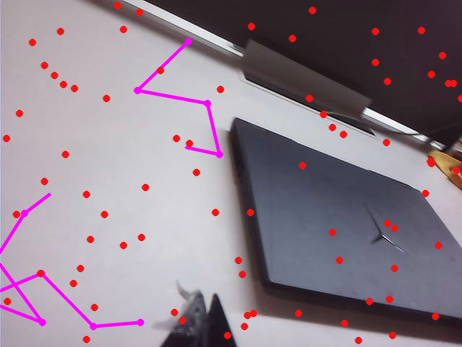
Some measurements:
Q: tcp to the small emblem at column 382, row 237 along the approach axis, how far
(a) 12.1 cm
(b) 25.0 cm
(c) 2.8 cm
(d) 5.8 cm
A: (b) 25.0 cm
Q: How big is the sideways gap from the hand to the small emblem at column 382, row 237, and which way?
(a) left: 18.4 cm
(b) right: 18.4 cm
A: (b) right: 18.4 cm
